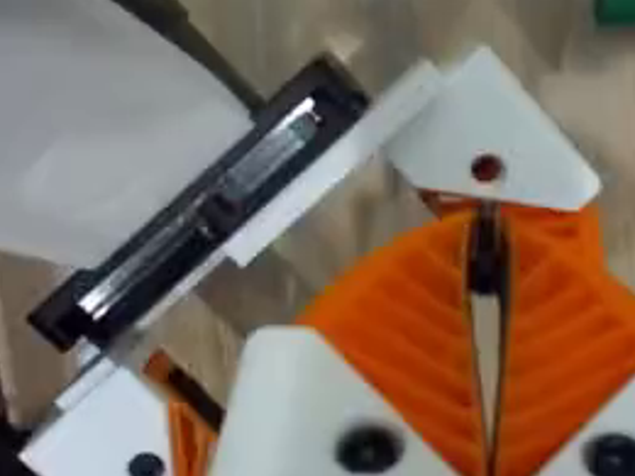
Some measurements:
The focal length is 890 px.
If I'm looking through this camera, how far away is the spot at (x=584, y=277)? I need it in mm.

Close to 169 mm.

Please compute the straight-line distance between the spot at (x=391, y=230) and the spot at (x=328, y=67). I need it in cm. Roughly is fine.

I get 21 cm.

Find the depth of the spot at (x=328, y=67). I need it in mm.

I'd say 228 mm.

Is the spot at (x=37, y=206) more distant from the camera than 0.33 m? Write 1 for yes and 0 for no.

0

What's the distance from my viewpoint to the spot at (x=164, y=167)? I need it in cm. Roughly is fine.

Estimated at 22 cm.

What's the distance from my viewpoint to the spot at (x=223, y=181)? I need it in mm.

Around 233 mm.

